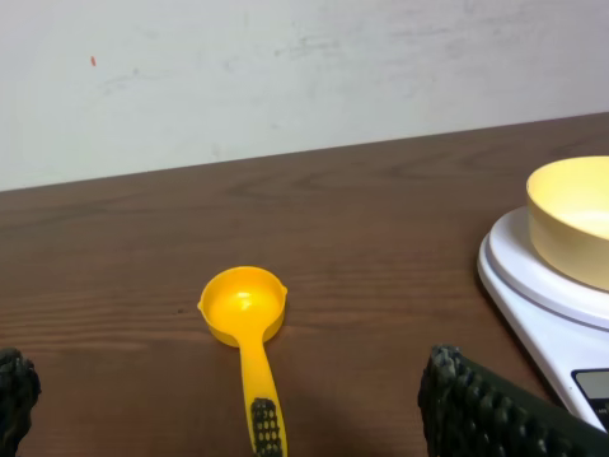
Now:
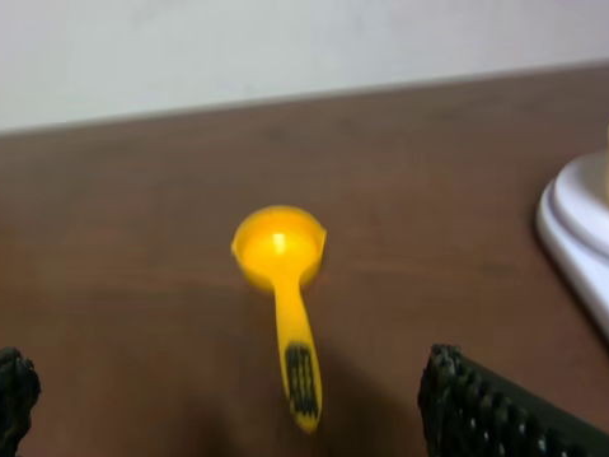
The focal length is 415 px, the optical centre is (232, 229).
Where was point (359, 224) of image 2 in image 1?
[318, 278]
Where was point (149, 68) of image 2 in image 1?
[119, 132]
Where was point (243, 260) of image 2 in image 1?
[209, 318]
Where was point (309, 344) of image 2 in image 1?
[273, 397]
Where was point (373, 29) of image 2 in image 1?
[326, 97]
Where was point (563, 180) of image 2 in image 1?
[496, 232]
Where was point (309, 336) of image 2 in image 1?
[273, 389]
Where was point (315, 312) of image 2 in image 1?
[279, 365]
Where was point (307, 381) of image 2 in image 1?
[272, 435]
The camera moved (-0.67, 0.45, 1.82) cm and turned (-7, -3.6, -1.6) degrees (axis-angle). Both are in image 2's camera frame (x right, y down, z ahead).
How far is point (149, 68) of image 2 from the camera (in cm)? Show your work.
In image 1: (119, 132)
Lens distortion: small
Corrected for the turn = (119, 132) rotated by (7, 3.6, 1.6) degrees = (146, 76)
Disparity in y = 76 - 68 = 8 px, too small to triangulate
Depth by eye ≈ 57.5 cm
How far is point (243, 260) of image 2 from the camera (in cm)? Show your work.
In image 1: (209, 318)
Lens distortion: small
Corrected for the turn = (209, 318) rotated by (7, 3.6, 1.6) degrees = (234, 266)
Disparity in x = 234 - 243 = -9 px, too small to triangulate
Depth by eye ≈ 30.7 cm
